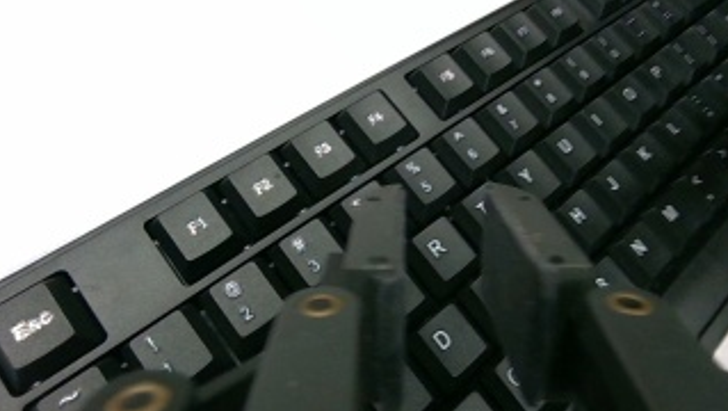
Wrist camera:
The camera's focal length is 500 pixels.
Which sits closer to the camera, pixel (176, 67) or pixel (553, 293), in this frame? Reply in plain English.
In the comparison between pixel (176, 67) and pixel (553, 293), the closer to the camera is pixel (553, 293).
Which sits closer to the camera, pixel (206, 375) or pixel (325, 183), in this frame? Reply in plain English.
In the comparison between pixel (206, 375) and pixel (325, 183), the closer to the camera is pixel (206, 375).
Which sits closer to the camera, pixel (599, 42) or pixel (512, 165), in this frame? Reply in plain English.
In the comparison between pixel (599, 42) and pixel (512, 165), the closer to the camera is pixel (512, 165).
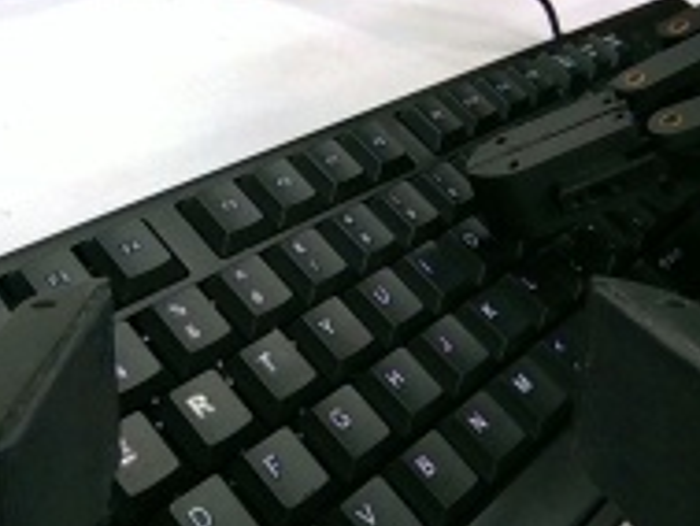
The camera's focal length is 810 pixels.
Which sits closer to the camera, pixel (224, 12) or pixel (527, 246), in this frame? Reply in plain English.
In the comparison between pixel (224, 12) and pixel (527, 246), the closer to the camera is pixel (527, 246).
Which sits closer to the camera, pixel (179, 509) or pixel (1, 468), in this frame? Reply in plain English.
In the comparison between pixel (179, 509) and pixel (1, 468), the closer to the camera is pixel (1, 468).
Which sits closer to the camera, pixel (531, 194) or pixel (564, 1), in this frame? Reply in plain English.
In the comparison between pixel (531, 194) and pixel (564, 1), the closer to the camera is pixel (531, 194).
